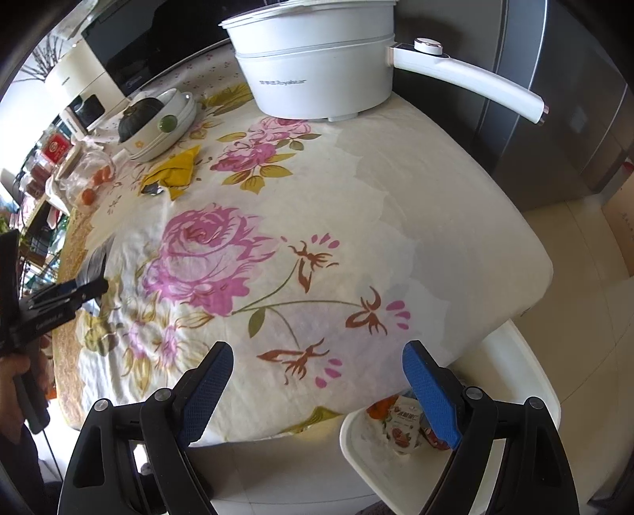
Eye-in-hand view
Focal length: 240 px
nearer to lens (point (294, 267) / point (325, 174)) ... point (294, 267)
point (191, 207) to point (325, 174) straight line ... 0.167 meters
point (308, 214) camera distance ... 0.229 meters
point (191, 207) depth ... 0.264 meters
